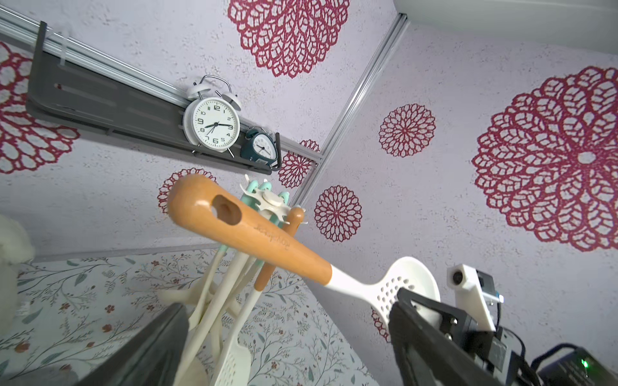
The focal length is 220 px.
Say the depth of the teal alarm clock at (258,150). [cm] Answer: Approximately 55.6 centimetres
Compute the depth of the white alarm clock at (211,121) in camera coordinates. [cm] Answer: Approximately 44.1 centimetres
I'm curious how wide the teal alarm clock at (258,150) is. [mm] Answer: Approximately 87 millimetres
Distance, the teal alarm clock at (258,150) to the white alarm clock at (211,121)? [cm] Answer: Approximately 14.3 centimetres
